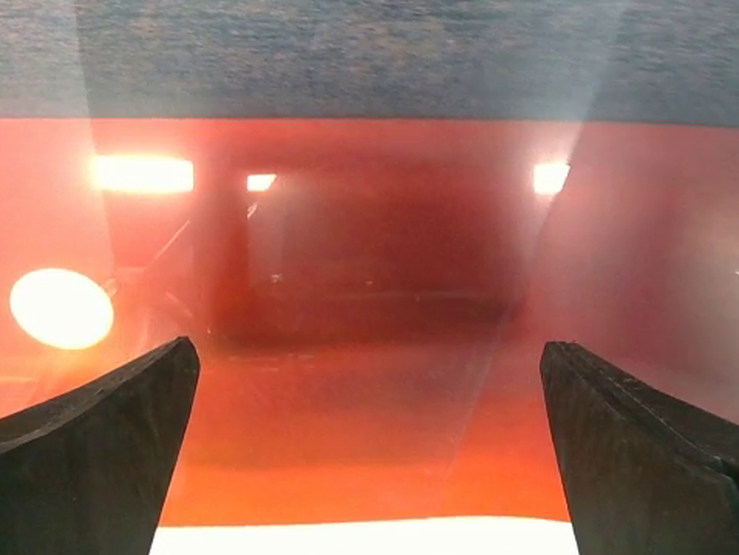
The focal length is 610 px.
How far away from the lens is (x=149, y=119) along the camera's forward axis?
5.65 inches

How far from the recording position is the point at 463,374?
17.6 centimetres

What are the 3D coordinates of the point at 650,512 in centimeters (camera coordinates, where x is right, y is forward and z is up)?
(4.1, 8.6, -3.5)

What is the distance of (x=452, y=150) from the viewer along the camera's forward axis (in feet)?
0.480

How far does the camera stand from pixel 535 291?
16.4 centimetres

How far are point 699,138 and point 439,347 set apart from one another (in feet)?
0.285

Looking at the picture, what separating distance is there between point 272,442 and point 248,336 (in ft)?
0.129

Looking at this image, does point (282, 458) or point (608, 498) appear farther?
point (282, 458)

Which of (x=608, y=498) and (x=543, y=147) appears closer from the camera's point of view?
(x=608, y=498)

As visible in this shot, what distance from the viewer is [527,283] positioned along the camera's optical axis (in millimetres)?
163

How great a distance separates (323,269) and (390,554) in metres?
0.115

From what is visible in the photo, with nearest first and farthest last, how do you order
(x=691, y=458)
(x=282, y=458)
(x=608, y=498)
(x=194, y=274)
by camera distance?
1. (x=691, y=458)
2. (x=608, y=498)
3. (x=194, y=274)
4. (x=282, y=458)

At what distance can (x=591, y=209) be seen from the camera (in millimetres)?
154

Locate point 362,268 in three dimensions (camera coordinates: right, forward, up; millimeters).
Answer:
(-2, 161, 2)

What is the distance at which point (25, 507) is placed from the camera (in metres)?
0.083

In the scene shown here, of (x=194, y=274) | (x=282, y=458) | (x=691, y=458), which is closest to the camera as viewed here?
(x=691, y=458)

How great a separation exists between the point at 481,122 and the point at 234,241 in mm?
69

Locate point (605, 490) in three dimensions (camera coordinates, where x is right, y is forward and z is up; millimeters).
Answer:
(42, 105, -38)

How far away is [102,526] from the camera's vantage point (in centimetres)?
10.4

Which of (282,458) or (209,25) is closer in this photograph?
(209,25)

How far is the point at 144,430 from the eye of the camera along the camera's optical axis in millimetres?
121

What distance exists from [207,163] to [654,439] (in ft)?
0.372

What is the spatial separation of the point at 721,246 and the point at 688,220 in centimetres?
1.3
